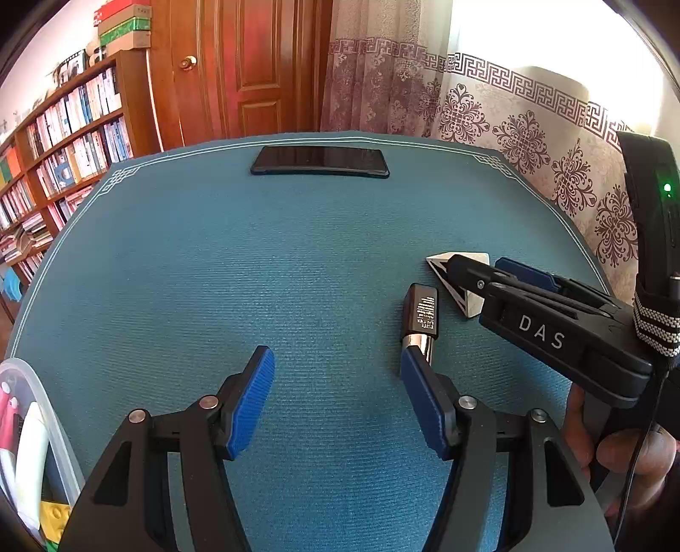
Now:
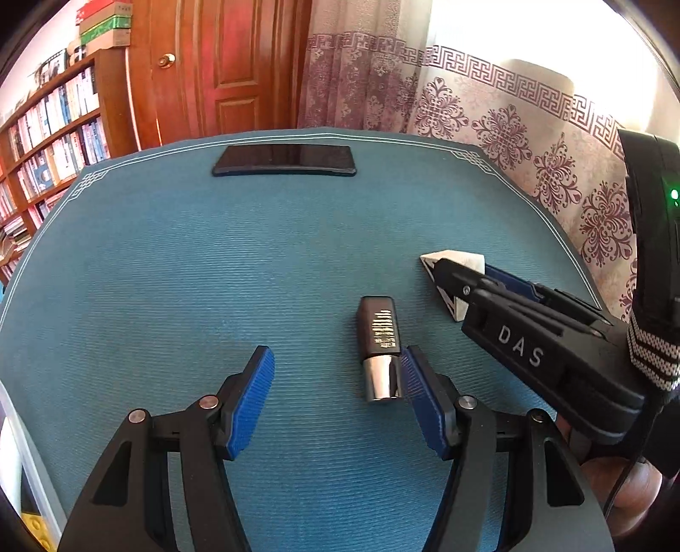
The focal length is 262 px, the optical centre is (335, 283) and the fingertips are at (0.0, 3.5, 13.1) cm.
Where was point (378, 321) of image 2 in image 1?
[422, 305]
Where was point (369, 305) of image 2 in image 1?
[416, 290]
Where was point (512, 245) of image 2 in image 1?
[532, 245]
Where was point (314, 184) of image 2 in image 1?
[347, 185]
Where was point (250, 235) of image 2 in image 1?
[281, 234]
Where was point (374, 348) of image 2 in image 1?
[416, 328]
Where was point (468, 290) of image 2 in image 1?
[482, 284]
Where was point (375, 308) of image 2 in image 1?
[421, 294]
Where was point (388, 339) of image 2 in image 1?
[428, 321]
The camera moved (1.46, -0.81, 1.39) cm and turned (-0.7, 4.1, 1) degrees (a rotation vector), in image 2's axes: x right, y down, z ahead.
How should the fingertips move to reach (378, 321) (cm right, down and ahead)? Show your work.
Match in image 1: (422, 305)
Lens distortion: too large to triangulate
Depth ≈ 13.7 cm
Right of the camera = (x - centre x) · depth / focal length = (378 - 335) · 13.7 / 262 = 2.2 cm
Down from the camera = (y - centre y) · depth / focal length = (321 - 283) · 13.7 / 262 = 2.0 cm
From the fingertips = (right, down, depth) - fingertips = (2.2, 2.0, 13.7) - (0.0, 3.5, 13.1) = (2.2, -1.5, 0.6) cm
Between the fingers? maybe
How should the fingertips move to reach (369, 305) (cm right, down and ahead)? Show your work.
Match in image 1: (416, 290)
Lens distortion: too large to triangulate
Depth ≈ 14.4 cm
Right of the camera = (x - centre x) · depth / focal length = (369 - 335) · 14.4 / 262 = 1.9 cm
Down from the camera = (y - centre y) · depth / focal length = (305 - 283) · 14.4 / 262 = 1.2 cm
From the fingertips = (right, down, depth) - fingertips = (1.9, 1.2, 14.4) - (0.0, 3.5, 13.1) = (1.9, -2.3, 1.3) cm
Between the fingers? no
